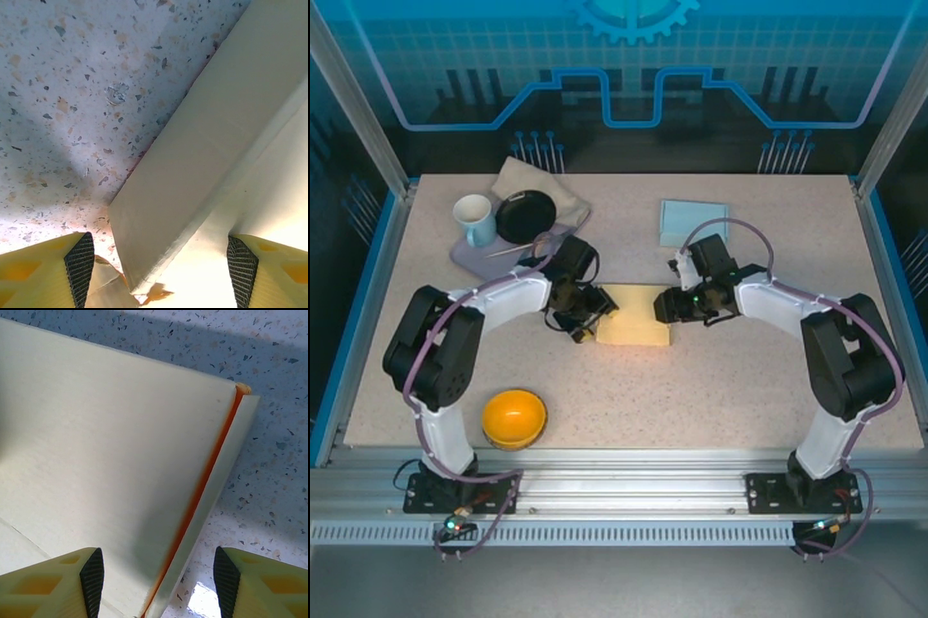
the paper box near <241, 141> from gripper fingertips: 50mm
